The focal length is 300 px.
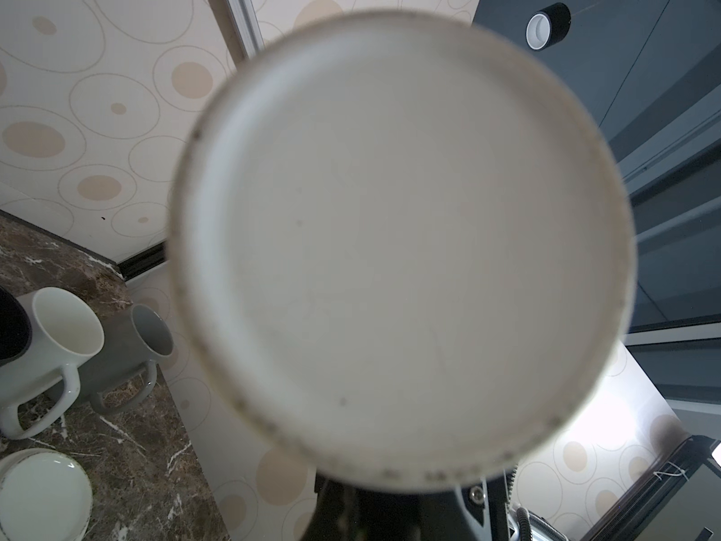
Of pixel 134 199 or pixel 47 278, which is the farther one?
pixel 134 199

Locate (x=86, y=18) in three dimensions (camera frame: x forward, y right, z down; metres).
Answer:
(0.387, -0.321, -0.279)

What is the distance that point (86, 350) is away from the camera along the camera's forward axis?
368mm

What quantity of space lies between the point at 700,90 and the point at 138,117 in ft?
9.347

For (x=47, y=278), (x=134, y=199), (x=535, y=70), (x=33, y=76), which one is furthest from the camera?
(x=134, y=199)

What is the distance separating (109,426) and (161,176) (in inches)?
16.08

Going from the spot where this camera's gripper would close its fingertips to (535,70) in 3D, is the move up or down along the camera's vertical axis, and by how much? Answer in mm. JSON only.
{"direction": "up", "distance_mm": 83}

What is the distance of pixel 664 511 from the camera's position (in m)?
0.581

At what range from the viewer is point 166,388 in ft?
1.994

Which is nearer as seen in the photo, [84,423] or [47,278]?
[84,423]

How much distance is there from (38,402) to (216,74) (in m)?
0.478

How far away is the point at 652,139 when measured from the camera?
174.2 centimetres

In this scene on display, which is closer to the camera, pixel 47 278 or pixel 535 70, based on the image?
pixel 535 70

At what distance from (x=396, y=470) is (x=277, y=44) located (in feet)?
0.218

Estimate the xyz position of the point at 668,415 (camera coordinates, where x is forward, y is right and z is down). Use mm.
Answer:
(677, 755, 332)

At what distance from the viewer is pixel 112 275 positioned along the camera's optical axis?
2.135 ft

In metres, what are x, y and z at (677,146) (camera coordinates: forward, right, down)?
(1.658, 1.901, -0.696)

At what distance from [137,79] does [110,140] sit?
11.2 centimetres

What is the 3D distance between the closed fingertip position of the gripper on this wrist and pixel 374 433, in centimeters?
5.6

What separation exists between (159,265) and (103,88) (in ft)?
1.335

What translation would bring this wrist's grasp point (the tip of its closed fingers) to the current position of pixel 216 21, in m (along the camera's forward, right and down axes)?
(0.356, -0.209, -0.383)

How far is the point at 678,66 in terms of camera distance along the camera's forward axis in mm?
1744

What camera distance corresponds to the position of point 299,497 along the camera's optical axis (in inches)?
24.95

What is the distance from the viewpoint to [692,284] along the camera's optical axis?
7.038ft

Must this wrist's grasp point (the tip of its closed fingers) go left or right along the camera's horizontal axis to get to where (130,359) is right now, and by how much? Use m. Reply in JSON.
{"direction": "left", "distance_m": 0.294}

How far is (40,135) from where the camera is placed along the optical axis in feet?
1.514

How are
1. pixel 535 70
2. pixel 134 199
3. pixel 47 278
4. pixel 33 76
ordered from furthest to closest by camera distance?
pixel 134 199, pixel 47 278, pixel 33 76, pixel 535 70
